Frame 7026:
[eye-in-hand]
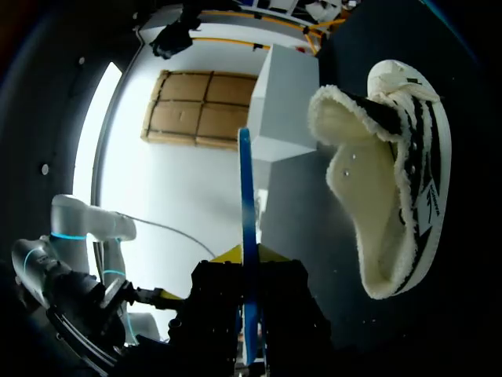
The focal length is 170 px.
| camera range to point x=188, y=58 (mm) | 1421 |
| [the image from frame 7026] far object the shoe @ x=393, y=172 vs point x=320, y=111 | shoe @ x=393, y=172 |
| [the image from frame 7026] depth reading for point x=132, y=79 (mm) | 1327 |
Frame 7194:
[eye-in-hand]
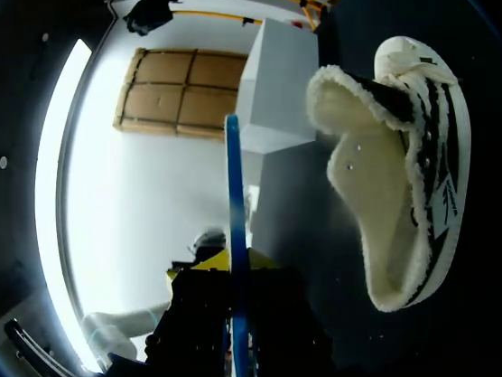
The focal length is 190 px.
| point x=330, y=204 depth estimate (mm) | 293 |
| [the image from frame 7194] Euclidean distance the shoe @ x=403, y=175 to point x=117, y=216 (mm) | 1798 |
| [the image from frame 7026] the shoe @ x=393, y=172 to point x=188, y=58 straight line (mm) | 2156 |
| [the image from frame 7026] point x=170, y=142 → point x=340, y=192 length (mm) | 1592 |
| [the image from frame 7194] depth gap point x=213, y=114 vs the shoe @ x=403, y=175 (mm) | 1235 |
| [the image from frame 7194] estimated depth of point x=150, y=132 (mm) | 1371 |
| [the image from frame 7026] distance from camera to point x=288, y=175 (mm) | 518 |
